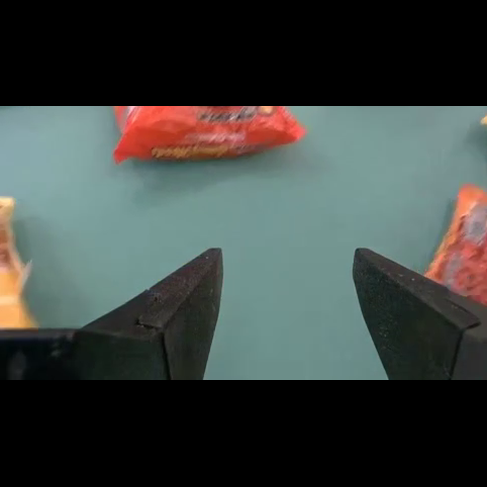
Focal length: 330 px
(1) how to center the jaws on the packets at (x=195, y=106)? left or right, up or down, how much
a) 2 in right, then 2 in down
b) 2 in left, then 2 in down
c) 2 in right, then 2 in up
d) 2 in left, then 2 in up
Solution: d) 2 in left, then 2 in up
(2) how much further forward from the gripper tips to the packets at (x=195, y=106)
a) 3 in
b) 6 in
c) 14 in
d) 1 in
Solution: b) 6 in
